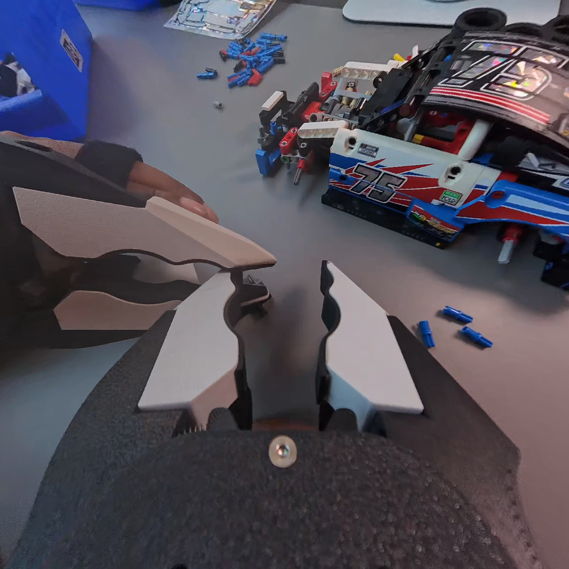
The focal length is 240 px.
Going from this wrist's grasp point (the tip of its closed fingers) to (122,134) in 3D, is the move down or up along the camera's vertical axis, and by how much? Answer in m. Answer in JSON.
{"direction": "up", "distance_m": 0.155}

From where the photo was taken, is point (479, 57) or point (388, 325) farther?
point (479, 57)

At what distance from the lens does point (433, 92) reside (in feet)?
0.419

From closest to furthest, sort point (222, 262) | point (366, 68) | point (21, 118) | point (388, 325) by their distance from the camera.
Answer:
point (388, 325)
point (222, 262)
point (366, 68)
point (21, 118)

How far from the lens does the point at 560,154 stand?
11.1cm

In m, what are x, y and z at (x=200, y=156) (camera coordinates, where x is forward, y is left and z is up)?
(0.238, 0.084, 0.127)

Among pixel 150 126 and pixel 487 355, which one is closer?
pixel 487 355

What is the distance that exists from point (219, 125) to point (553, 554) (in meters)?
0.373

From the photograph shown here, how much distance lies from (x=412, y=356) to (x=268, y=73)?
1.127 feet

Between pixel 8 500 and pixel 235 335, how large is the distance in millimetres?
189

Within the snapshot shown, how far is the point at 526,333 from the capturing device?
0.139 metres

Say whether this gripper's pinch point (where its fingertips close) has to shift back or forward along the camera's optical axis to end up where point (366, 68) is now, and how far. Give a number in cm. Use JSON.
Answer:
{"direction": "forward", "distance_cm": 3.0}

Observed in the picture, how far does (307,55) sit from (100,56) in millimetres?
315

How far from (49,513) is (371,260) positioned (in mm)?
175

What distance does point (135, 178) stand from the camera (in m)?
0.112

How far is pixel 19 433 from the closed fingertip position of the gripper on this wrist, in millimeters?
204

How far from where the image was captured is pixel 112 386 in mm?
66

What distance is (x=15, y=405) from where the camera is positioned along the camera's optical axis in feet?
0.531

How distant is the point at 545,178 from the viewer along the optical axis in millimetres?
118

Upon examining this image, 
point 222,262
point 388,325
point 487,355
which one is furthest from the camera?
point 487,355

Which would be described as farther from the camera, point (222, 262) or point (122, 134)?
point (122, 134)

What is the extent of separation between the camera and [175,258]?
0.350 ft

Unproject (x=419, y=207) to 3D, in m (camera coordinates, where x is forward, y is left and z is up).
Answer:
(0.156, -0.088, 0.051)

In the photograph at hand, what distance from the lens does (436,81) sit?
0.431ft

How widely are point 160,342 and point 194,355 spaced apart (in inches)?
0.55

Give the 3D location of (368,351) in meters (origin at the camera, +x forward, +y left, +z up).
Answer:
(0.077, -0.027, -0.022)

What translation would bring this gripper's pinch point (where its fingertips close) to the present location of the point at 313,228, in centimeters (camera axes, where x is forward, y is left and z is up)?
(3.5, -2.2, 3.0)
